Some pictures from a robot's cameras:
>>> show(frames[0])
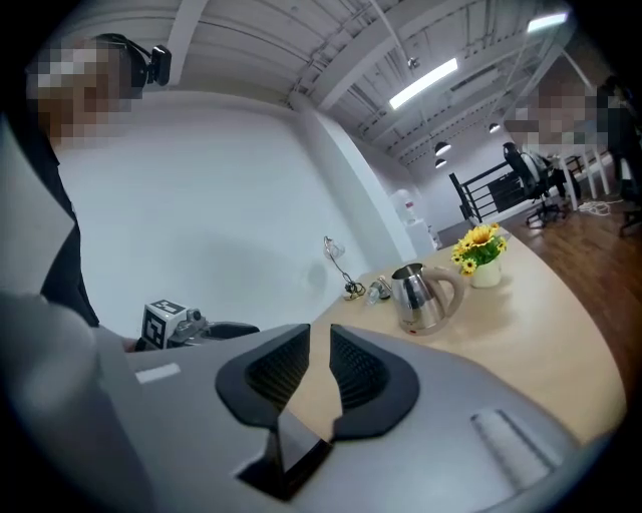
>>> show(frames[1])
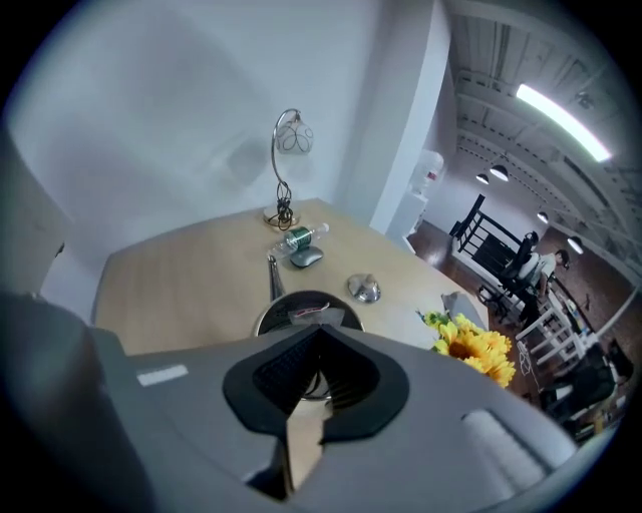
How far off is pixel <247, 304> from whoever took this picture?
29.7 centimeters
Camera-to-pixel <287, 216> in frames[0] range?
95.0 centimeters
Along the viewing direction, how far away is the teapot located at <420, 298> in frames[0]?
33.7 centimeters
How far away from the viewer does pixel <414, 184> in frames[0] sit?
451.5 centimeters
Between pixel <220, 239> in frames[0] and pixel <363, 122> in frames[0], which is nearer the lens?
Pixel <220, 239> in frames[0]
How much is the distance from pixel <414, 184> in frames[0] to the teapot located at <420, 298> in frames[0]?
571.0 centimeters
